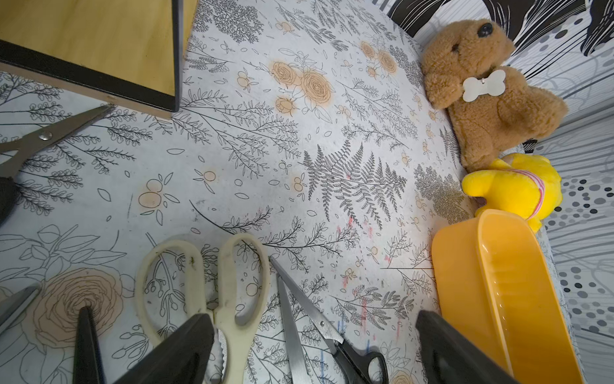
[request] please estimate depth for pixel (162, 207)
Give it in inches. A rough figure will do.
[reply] 6 inches, roughly.
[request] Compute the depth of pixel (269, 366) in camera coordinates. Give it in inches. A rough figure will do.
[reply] 6 inches from the camera.
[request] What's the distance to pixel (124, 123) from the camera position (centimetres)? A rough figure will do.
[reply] 16 centimetres.
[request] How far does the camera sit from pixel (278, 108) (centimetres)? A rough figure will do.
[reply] I'd say 23 centimetres.
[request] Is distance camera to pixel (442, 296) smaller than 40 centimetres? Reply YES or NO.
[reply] YES.
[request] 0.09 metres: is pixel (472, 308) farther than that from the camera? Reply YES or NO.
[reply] YES.
